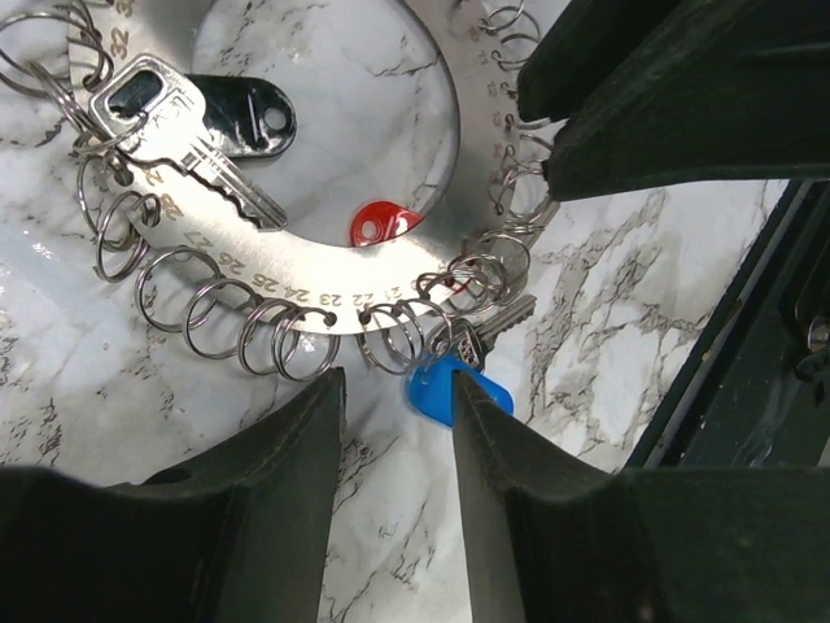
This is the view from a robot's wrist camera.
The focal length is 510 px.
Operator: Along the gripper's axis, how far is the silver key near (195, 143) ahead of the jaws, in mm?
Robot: 41
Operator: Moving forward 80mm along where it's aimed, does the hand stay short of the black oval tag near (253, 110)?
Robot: Nope
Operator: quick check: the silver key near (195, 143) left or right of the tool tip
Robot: left
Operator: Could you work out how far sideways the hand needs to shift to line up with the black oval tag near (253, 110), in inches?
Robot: left: 1.6
